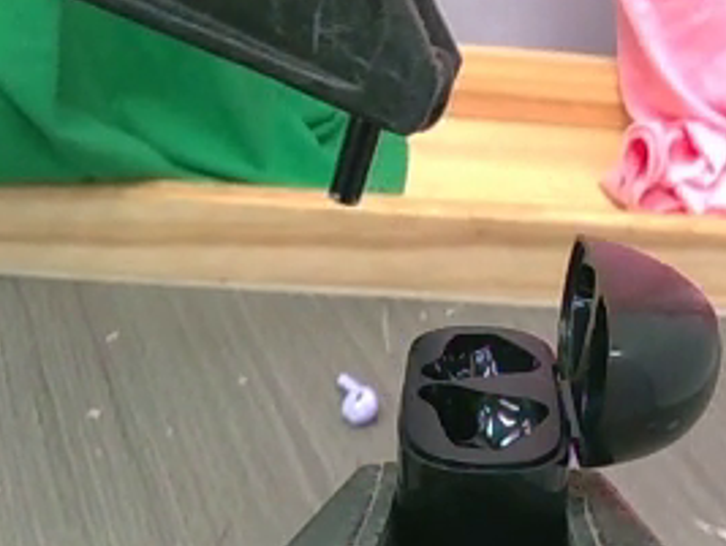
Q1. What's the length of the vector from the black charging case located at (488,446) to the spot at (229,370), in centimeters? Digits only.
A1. 38.3

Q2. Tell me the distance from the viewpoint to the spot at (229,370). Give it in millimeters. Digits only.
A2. 494

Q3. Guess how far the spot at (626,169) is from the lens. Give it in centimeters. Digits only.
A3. 62.3

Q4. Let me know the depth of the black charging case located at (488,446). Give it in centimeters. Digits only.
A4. 11.9

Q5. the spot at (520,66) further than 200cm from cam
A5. Nope

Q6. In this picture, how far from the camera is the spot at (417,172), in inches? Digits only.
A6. 26.2

